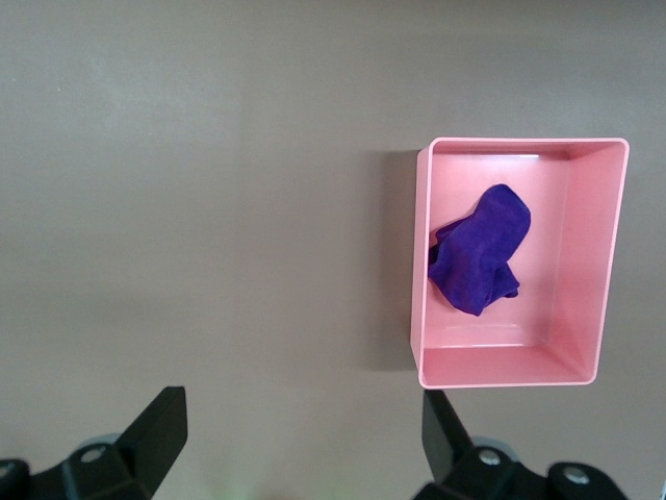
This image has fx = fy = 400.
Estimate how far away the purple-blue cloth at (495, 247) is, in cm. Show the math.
Physical size ≈ 16.2 cm
Endpoints: (442, 292), (530, 218)
Size in pixels = √((530 − 442)² + (292 − 218)²) = 115 px
Depth = focal length × physical size / size in pixels = 400 × 16.2 / 115 = 56.3 cm
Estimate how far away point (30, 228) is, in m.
0.572
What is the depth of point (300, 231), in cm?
58.2
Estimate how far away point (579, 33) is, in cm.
53.9
